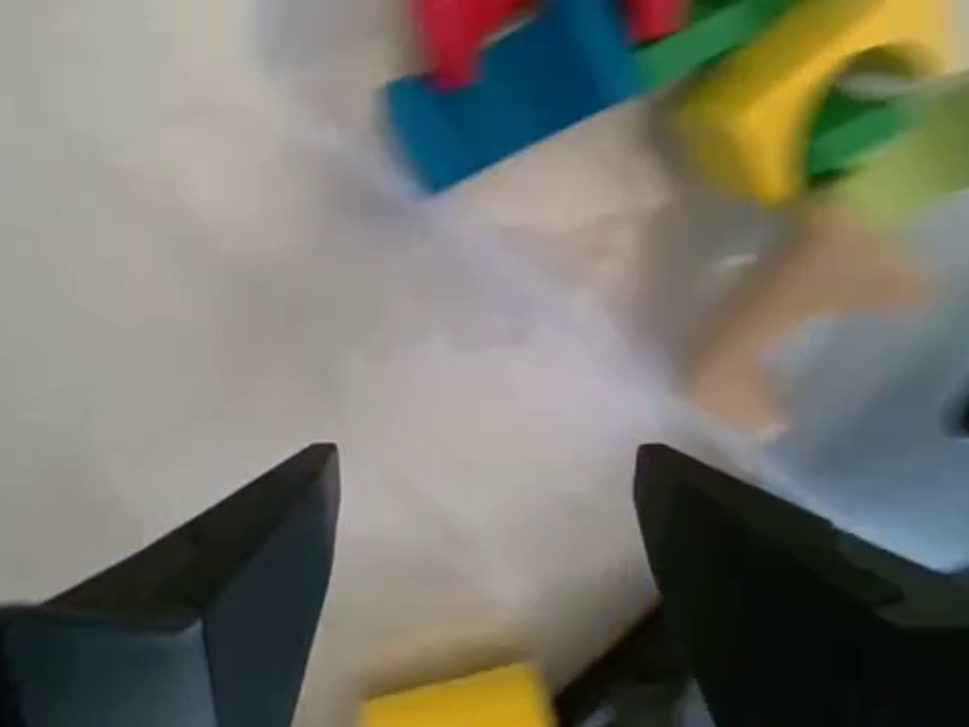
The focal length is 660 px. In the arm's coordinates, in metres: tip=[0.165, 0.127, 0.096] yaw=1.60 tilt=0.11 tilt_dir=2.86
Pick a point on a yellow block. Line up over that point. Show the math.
Yellow block: at (499, 697)
Spot straight below the gripper: (456, 342)
Offset right in the picture ~ 0.015 m
Offset up in the picture ~ -0.118 m
Picture right, in the arm's axes = (cos(yaw), sin(yaw)) = (cos(1.60), sin(1.60)) = (-0.029, 1.000)
Picture up, in the arm's axes = (-sin(yaw), cos(yaw)) = (-1.000, -0.029)
Move = offset right * picture right + offset up * picture up = 0.015 * (-0.029, 1.000) + (-0.118) * (-1.000, -0.029) = (0.118, 0.018) m
Goal = tip + move = (0.165, 0.127) + (0.118, 0.018) = (0.283, 0.145) m
Distance to move = sqrt(0.118**2 + 0.018**2) = 0.119 m
Lined up already (within 0.02 m)? 0.119 >= 0.02, so no
